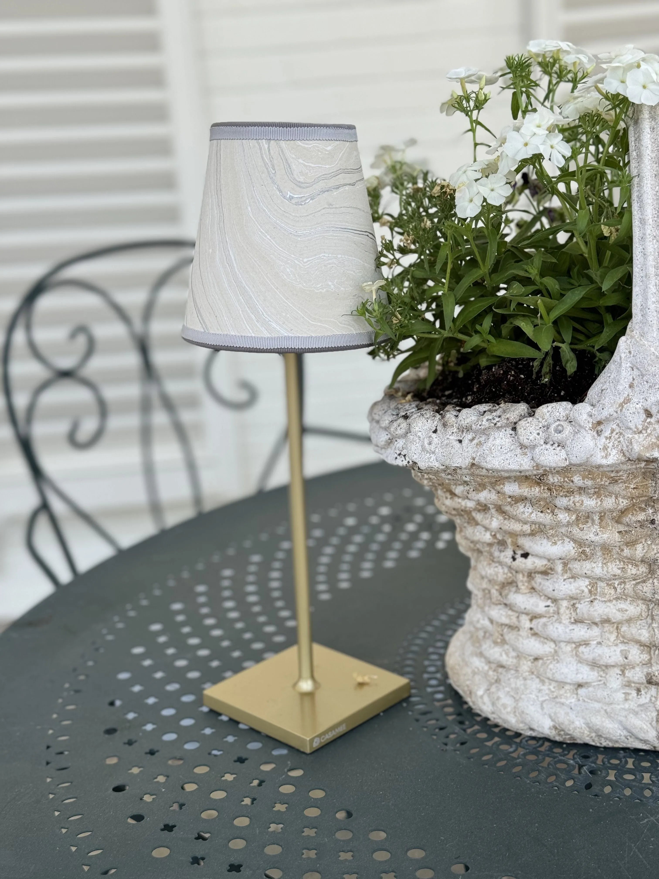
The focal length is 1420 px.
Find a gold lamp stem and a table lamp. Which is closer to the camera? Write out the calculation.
Gold lamp stem: at (299, 528), depth ≈ 78.8 cm
Table lamp: at (287, 311), depth ≈ 69.4 cm
Comparison: 69.4 < 78.8
Answer: table lamp
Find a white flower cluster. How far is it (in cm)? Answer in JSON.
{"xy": [508, 161], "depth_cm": 66.8}
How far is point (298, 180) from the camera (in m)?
0.69
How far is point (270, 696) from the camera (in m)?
0.79
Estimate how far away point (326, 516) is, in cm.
104.4
